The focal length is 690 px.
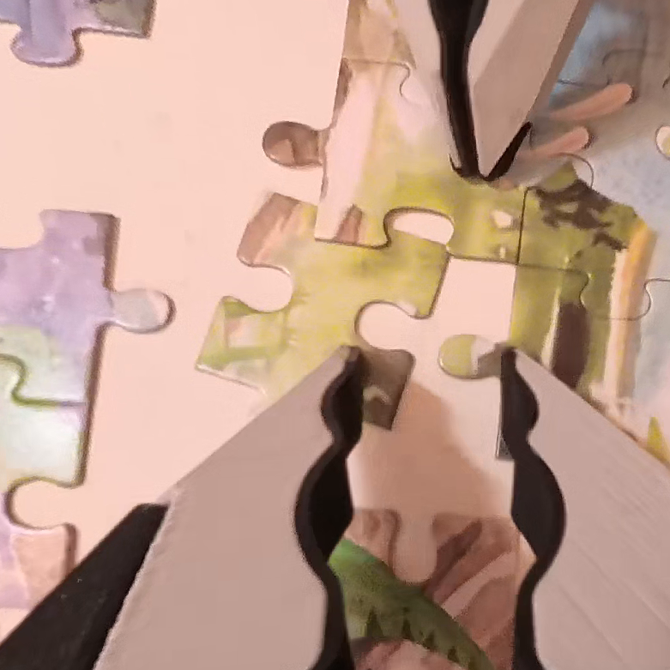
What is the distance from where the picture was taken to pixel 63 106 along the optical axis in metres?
0.186

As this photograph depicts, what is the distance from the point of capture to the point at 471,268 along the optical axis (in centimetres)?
16.1

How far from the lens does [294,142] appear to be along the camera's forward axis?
6.87 inches

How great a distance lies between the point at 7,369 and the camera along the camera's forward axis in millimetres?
172

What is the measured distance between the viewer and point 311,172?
17.2 cm

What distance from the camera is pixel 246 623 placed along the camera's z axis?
0.075m

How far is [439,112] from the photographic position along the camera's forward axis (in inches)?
6.08

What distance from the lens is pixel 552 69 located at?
13.8 centimetres

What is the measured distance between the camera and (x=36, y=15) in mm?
193
